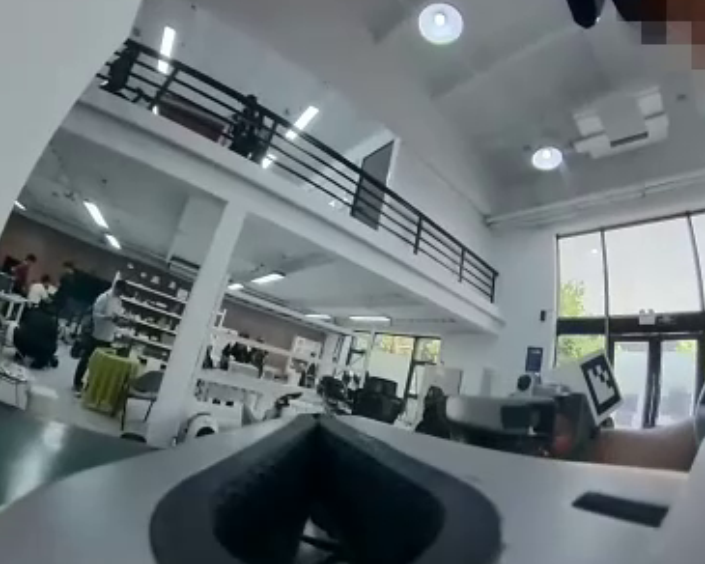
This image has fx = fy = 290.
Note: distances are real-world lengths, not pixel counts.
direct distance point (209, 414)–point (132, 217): 11.1 feet
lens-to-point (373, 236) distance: 11.8 feet
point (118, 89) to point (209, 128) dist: 3.5 feet
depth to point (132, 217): 11.9 feet
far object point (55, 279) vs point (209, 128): point (55, 279)
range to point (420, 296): 13.9 feet
